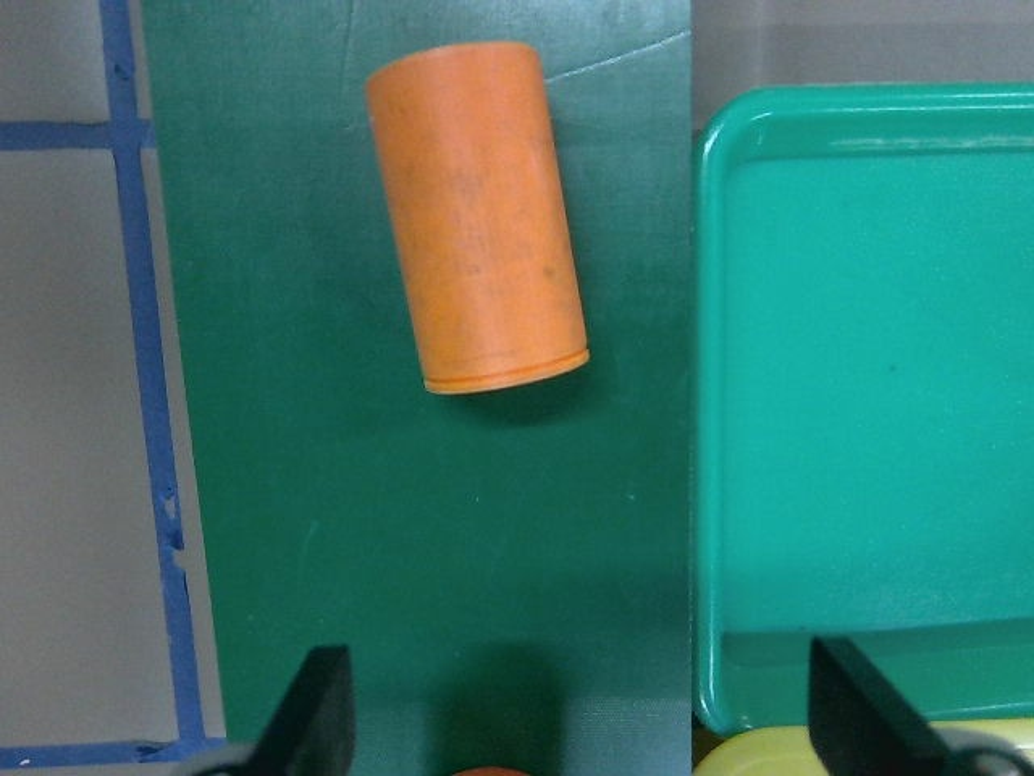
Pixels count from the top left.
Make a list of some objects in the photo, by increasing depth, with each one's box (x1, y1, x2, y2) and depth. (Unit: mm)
orange cylinder: [367, 42, 588, 393]; 175 mm
dark green mat: [145, 0, 691, 776]; 230 mm
green plastic tray: [695, 84, 1034, 732]; 291 mm

